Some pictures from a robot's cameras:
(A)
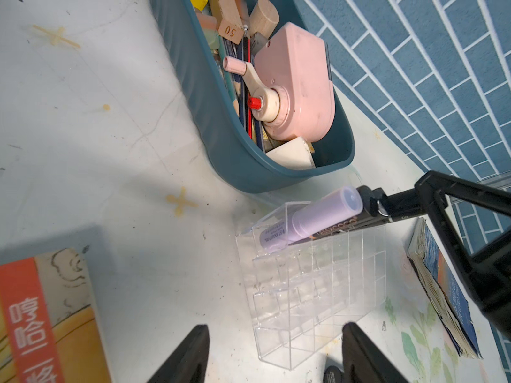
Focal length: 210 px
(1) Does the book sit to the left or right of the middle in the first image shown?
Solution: Right
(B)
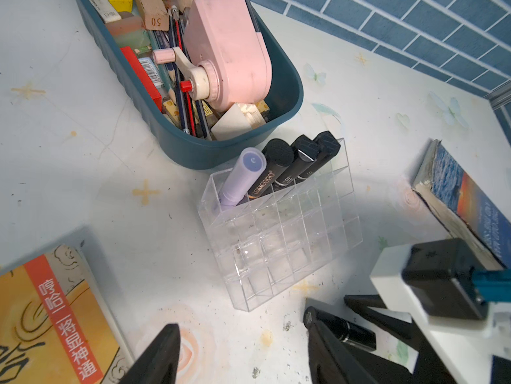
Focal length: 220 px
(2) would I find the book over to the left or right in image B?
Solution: Left
